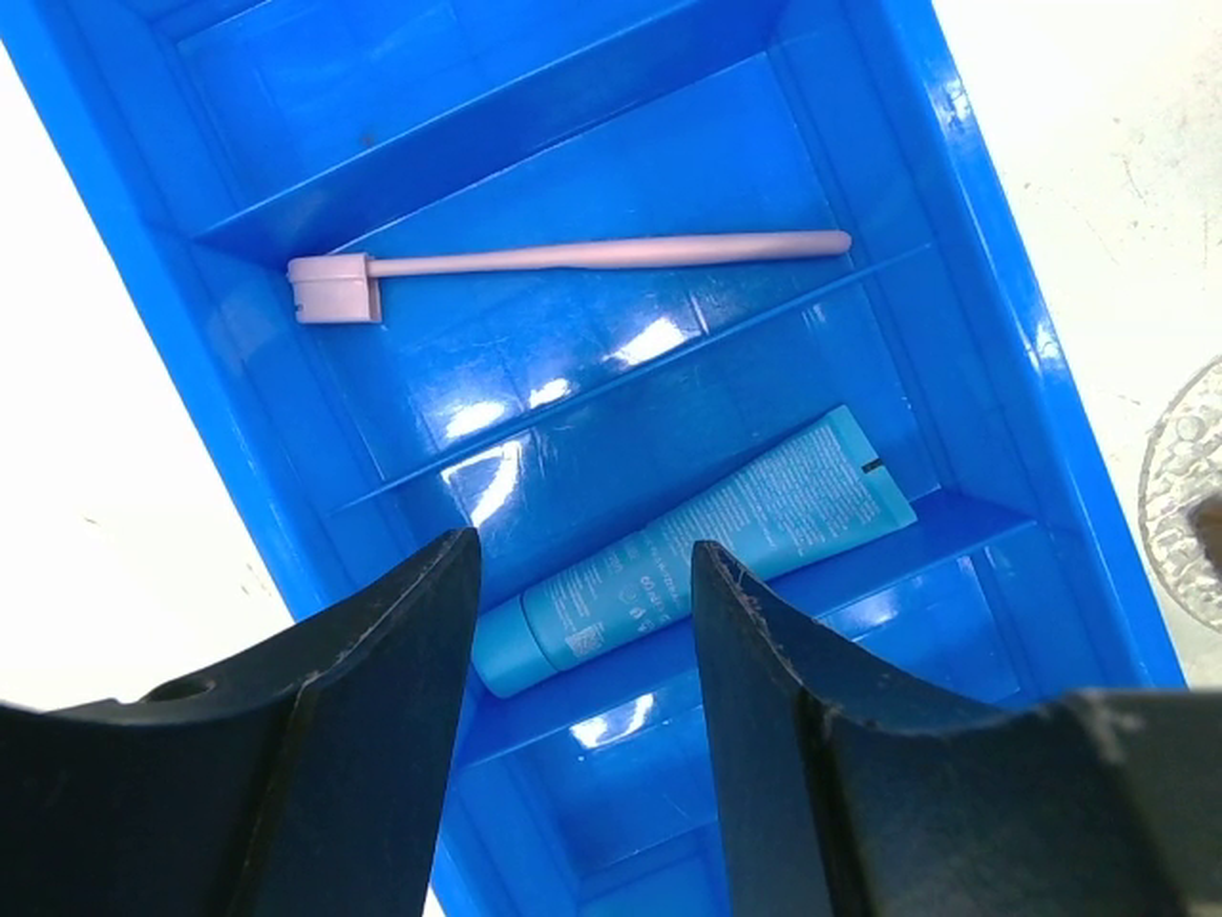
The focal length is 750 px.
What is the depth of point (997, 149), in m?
0.256
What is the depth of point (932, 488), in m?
0.260
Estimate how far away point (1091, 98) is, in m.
0.255
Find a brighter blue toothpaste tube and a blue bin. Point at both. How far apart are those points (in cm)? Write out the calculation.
Brighter blue toothpaste tube: pixel (816, 497), depth ≈ 24.6 cm
Blue bin: pixel (235, 134), depth ≈ 24.9 cm
Offset across the image ≈ 22.8 cm
Depth offset = 24.9 - 24.6 = 0.3 cm
Total distance = √(offset across the image² + depth offset²) = √(22.8² + 0.3²) = 22.8 cm
